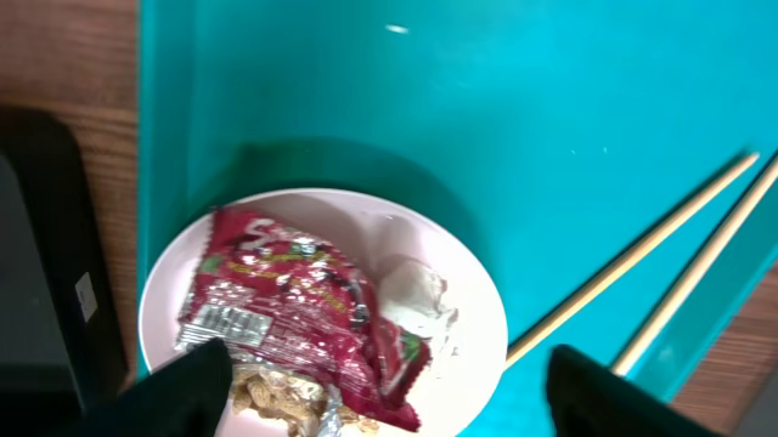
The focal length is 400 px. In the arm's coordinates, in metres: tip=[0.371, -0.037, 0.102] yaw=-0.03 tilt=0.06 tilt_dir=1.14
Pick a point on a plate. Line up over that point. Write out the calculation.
Plate: at (379, 232)
Spot straight below the gripper: (383, 217)
Gap right in the image ≈ -0.002 m
Gap up in the image ≈ -0.009 m
Image right, in the arm's axes = (cos(yaw), sin(yaw)) = (cos(-0.03), sin(-0.03)) = (1.000, -0.030)
Image up, in the arm's axes = (-sin(yaw), cos(yaw)) = (0.030, 1.000)
Move = gap right × image right + gap up × image up = -0.002 × (1.000, -0.030) + (-0.009) × (0.030, 1.000) = (-0.002, -0.009) m
Goal = tip + move = (0.371, -0.037) + (-0.002, -0.009) = (0.369, -0.046) m
Length of the move = √((-0.002)² + (-0.009)²) = 0.009 m
Lined up to begin with (within 0.02 m)? 0.009 < 0.02, so yes
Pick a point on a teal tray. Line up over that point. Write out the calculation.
Teal tray: at (536, 117)
Spot straight below the gripper: (383, 217)
Gap right in the image ≈ 0.068 m
Gap up in the image ≈ 0.043 m
Image right, in the arm's axes = (cos(yaw), sin(yaw)) = (cos(-0.03), sin(-0.03)) = (1.000, -0.030)
Image up, in the arm's axes = (-sin(yaw), cos(yaw)) = (0.030, 1.000)
Move = gap right × image right + gap up × image up = 0.068 × (1.000, -0.030) + 0.043 × (0.030, 1.000) = (0.069, 0.041) m
Goal = tip + move = (0.371, -0.037) + (0.069, 0.041) = (0.440, 0.004) m
Length of the move = √(0.069² + 0.041²) = 0.080 m
Lined up to begin with (within 0.02 m)? 0.080 ≥ 0.02, so no
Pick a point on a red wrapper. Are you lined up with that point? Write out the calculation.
Red wrapper: at (282, 298)
Spot straight below the gripper: (383, 217)
Gap right in the image ≈ -0.047 m
Gap up in the image ≈ -0.037 m
Image right, in the arm's axes = (cos(yaw), sin(yaw)) = (cos(-0.03), sin(-0.03)) = (1.000, -0.030)
Image up, in the arm's axes = (-sin(yaw), cos(yaw)) = (0.030, 1.000)
Move = gap right × image right + gap up × image up = -0.047 × (1.000, -0.030) + (-0.037) × (0.030, 1.000) = (-0.048, -0.036) m
Goal = tip + move = (0.371, -0.037) + (-0.048, -0.036) = (0.323, -0.073) m
Length of the move = √((-0.048)² + (-0.036)²) = 0.060 m
Lined up (within 0.02 m)? 0.060 ≥ 0.02, so no
